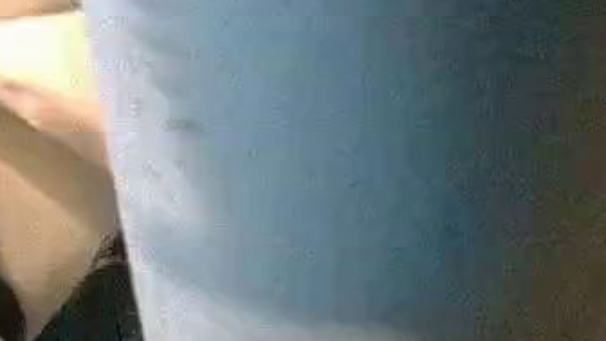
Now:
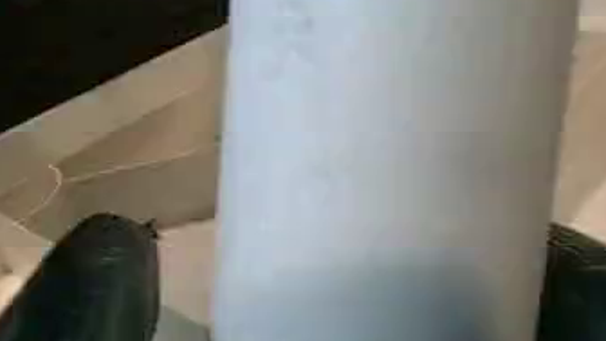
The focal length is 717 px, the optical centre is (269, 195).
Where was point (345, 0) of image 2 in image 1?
moved
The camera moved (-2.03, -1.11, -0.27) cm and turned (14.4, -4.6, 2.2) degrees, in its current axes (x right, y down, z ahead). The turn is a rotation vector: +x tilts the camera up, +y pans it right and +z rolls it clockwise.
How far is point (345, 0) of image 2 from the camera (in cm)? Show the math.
Same point in image 1: it moved, so can't triangulate
Depth ≈ 6.5 cm
